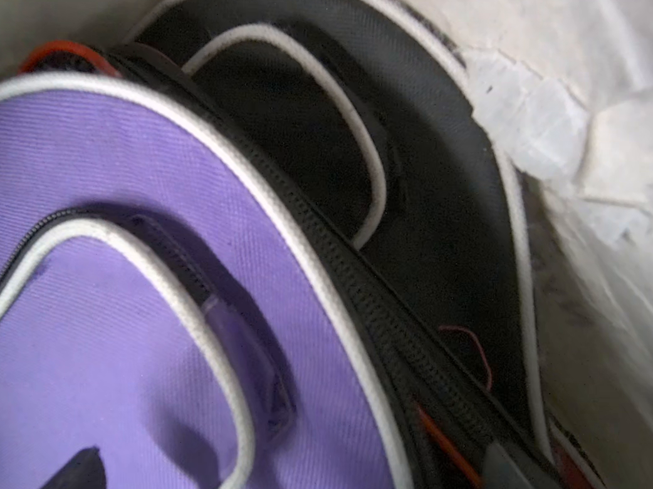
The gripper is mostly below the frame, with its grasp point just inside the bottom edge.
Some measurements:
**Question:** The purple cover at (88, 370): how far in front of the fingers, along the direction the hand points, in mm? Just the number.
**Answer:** 31

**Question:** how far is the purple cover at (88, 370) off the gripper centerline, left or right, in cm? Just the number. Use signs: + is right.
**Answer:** -5.6

